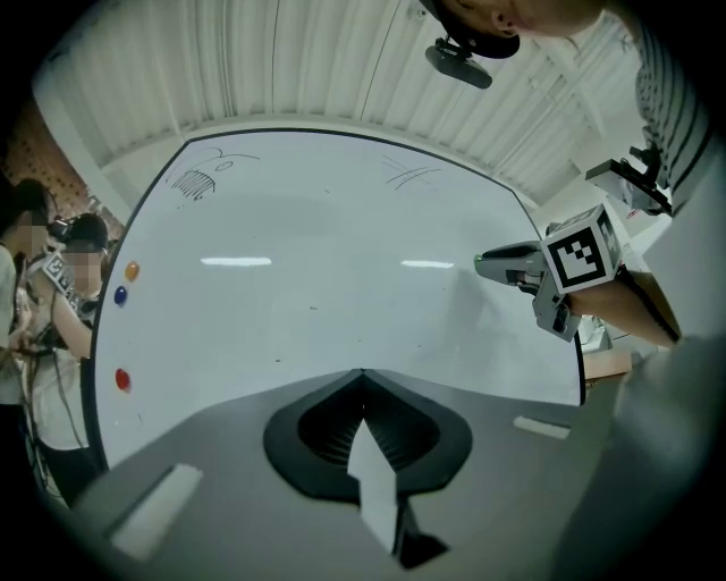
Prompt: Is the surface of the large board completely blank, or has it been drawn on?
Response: drawn on, with a few scribbles

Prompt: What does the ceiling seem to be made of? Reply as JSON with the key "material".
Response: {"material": "corrugated metal"}

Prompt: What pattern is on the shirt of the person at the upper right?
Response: dark and light stripes

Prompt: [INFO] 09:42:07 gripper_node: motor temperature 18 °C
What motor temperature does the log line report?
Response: 18 °C

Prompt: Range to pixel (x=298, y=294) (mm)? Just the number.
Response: 199

